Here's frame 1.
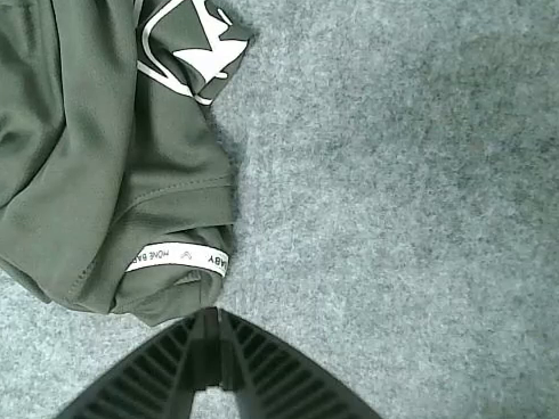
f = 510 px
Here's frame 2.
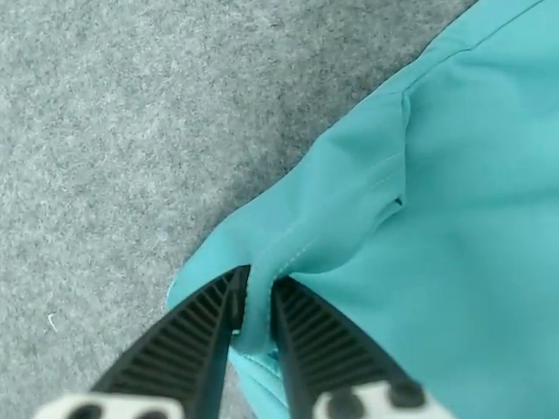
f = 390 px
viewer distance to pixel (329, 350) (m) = 0.092
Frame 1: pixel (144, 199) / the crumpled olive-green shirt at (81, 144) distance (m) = 0.037
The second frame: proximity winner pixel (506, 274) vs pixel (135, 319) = pixel (506, 274)
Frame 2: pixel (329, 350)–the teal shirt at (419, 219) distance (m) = 0.099
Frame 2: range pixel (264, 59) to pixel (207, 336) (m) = 0.145
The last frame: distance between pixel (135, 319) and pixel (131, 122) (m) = 0.105
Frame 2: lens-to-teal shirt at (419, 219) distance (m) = 0.173
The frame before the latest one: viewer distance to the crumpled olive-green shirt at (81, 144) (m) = 0.210
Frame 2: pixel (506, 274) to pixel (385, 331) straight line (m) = 0.057
